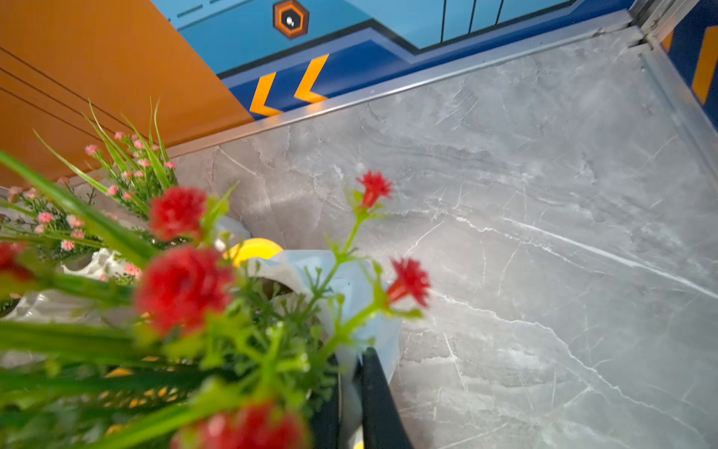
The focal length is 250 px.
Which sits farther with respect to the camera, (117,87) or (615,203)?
(117,87)

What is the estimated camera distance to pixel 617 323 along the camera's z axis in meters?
0.239

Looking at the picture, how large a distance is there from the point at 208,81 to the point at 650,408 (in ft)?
2.011

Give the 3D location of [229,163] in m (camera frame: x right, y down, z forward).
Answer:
(-0.203, -0.086, 0.418)

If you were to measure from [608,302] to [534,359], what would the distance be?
8.8cm

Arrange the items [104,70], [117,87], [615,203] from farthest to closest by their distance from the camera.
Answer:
1. [117,87]
2. [104,70]
3. [615,203]

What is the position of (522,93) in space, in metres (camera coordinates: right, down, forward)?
(0.222, -0.152, 0.326)

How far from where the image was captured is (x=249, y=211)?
1.250 ft

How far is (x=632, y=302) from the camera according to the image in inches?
9.48

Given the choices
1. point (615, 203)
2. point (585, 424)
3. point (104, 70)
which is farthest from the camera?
point (104, 70)

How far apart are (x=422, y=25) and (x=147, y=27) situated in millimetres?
349

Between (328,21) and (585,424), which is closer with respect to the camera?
(585,424)

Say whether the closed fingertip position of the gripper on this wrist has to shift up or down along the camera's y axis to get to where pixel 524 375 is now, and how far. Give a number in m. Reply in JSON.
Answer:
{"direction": "down", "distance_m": 0.092}

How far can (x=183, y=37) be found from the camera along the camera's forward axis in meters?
0.324

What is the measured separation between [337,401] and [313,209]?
11.65 inches

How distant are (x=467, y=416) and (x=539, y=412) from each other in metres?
0.065

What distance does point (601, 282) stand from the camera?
0.822ft

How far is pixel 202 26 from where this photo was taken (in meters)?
0.317

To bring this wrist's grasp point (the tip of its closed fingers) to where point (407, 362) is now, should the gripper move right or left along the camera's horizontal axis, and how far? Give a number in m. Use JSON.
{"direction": "right", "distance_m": 0.061}

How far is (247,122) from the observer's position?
18.12 inches

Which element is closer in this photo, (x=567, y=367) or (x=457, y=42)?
(x=567, y=367)

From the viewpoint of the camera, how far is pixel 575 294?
9.97 inches

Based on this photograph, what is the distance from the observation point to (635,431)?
217 mm

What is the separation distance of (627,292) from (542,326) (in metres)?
0.084

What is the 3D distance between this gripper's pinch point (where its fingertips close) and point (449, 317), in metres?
0.216

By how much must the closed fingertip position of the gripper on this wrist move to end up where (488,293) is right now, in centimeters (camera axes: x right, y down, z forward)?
(14.8, 2.4, 17.7)

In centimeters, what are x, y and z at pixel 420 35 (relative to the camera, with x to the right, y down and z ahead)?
(9.7, -24.0, 35.2)
